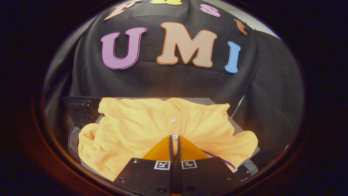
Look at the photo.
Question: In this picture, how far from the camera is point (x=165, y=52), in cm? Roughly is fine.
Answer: 37

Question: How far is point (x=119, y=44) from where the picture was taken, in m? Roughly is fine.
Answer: 0.31

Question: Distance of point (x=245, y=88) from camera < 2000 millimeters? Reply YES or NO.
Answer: YES

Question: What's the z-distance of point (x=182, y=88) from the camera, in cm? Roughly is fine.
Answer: 54

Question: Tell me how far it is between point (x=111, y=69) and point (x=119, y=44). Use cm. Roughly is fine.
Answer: 18

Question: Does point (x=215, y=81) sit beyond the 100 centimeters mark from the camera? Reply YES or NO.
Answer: NO

